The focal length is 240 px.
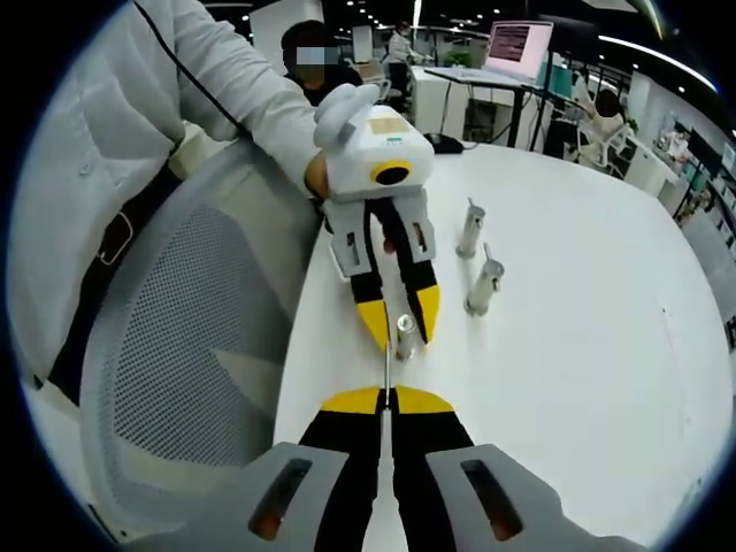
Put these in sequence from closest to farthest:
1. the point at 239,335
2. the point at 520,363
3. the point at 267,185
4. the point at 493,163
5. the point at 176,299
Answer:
1. the point at 176,299
2. the point at 520,363
3. the point at 239,335
4. the point at 267,185
5. the point at 493,163

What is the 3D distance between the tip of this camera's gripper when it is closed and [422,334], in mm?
89

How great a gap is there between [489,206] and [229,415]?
0.428 metres

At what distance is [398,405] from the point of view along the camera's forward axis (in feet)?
0.306

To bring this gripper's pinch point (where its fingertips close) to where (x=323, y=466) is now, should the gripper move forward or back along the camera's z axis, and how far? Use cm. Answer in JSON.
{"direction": "back", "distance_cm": 7.8}

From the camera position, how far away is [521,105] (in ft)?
1.923

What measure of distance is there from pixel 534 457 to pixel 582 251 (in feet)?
0.986

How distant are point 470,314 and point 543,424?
0.139m

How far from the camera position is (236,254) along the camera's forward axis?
0.764ft

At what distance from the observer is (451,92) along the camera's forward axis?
138.1 cm

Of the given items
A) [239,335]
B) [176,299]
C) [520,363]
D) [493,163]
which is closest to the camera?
[176,299]

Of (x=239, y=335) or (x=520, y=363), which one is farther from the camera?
(x=239, y=335)

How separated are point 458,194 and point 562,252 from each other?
0.613 ft

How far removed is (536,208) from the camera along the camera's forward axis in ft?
1.100

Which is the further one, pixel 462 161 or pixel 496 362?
pixel 462 161

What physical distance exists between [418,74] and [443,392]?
2.407 meters

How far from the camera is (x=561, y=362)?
190mm

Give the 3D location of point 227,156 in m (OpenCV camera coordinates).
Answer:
(-0.172, -0.141, 0.211)

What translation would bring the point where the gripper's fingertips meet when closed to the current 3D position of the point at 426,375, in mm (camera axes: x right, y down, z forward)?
(38, 22, 77)

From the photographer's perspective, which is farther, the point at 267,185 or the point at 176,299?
the point at 267,185

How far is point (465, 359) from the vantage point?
20.8 cm

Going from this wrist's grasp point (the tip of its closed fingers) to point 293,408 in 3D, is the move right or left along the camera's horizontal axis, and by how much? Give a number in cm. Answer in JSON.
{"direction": "left", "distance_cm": 8.0}

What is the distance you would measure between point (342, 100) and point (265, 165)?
0.636 ft

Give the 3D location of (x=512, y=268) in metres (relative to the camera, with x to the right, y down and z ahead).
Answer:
(0.163, -0.016, 0.265)

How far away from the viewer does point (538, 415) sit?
164mm

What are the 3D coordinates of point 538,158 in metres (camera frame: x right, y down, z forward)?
(0.404, -0.311, 0.460)

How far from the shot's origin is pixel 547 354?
0.198m
